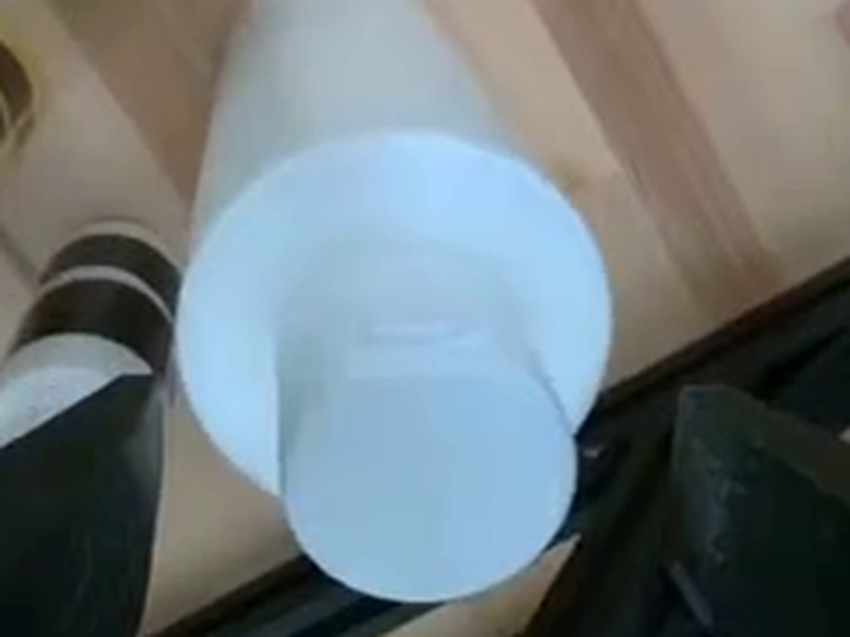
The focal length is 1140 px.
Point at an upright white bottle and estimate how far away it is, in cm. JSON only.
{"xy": [383, 313], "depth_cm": 11.0}
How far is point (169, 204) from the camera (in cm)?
26.4
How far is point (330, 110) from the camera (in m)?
0.136
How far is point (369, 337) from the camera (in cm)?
10.7
